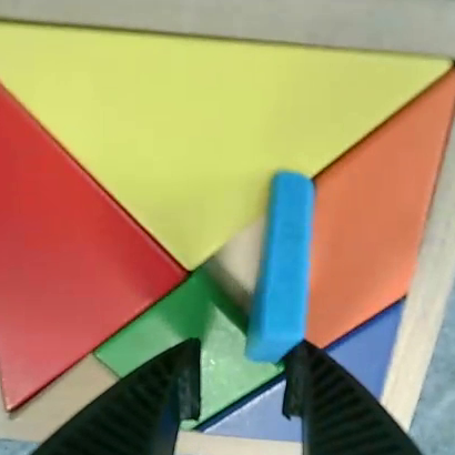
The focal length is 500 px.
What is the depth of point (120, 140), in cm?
10.3
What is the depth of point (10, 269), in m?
0.119
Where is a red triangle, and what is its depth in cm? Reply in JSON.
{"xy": [70, 266], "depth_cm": 11.7}
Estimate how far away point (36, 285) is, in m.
0.120
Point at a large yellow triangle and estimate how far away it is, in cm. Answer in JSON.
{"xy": [183, 123], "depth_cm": 10.1}
